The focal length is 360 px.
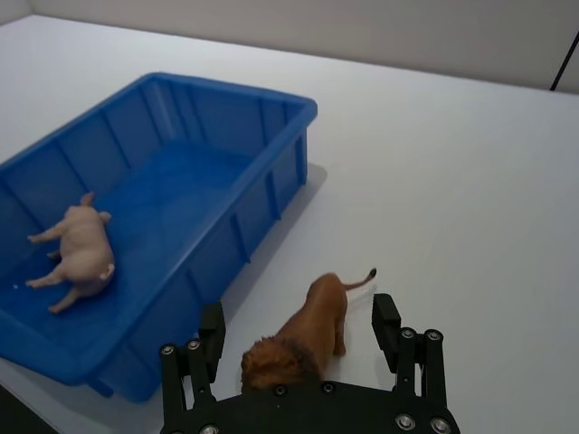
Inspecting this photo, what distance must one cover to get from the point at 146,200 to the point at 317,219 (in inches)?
6.00

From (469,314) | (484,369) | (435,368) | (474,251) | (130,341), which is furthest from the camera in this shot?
(474,251)

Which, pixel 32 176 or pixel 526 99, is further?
pixel 526 99

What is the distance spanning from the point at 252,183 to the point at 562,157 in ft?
0.938

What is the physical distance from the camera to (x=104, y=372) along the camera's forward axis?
0.514 ft

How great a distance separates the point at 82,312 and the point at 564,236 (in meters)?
0.347

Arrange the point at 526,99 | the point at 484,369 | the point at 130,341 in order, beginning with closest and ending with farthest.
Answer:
the point at 130,341 < the point at 484,369 < the point at 526,99

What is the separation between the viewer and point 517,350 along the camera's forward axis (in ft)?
0.672

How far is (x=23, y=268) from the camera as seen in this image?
26.7 centimetres

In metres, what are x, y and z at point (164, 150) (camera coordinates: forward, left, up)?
(0.361, 0.125, 0.068)

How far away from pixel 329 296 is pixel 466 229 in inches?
5.78

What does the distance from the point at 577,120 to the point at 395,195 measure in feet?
0.721

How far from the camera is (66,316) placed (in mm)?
242

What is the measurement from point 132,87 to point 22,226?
0.489 ft

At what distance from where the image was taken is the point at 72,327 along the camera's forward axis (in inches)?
9.29

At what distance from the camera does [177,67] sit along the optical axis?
1.680ft

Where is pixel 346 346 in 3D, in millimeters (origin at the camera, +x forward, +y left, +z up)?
(214, -36, -78)

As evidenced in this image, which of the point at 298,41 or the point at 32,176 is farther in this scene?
the point at 298,41

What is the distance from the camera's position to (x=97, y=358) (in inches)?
5.78

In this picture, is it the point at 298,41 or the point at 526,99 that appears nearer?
the point at 526,99

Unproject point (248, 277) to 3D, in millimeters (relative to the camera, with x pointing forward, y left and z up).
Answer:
(254, 28, -43)

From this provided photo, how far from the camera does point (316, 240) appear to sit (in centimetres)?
27.3

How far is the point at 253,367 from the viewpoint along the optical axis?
14.0 cm
